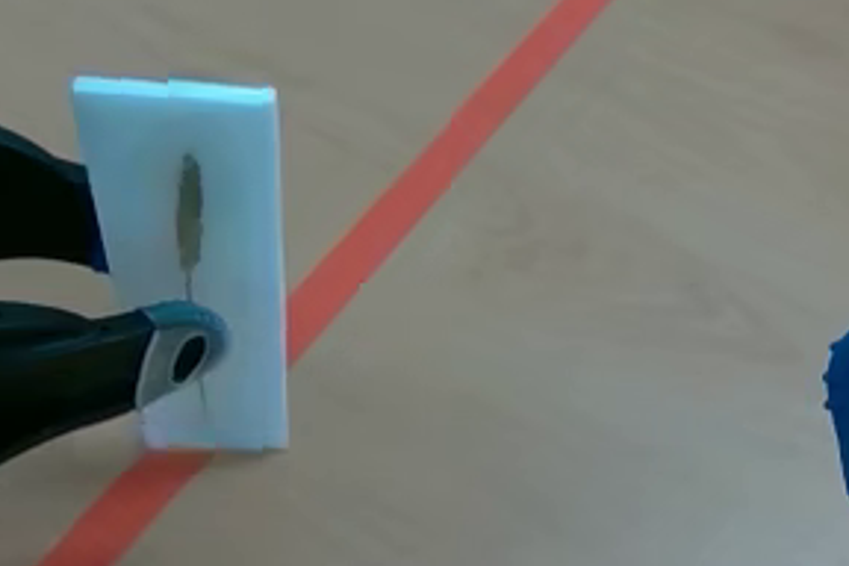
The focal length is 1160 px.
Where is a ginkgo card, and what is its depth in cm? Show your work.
Location: (178, 151)
Edges: (110, 266), (281, 259)
Apparent span = √((281 - 110)² + (266 - 259)²) = 171 px
True span ≈ 4.6 cm
Distance = focal length × true span / apparent span = 1160 × 4.6 / 171 = 31.2 cm
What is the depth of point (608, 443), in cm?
39.9
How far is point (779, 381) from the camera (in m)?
0.421
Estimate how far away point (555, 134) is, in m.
0.497
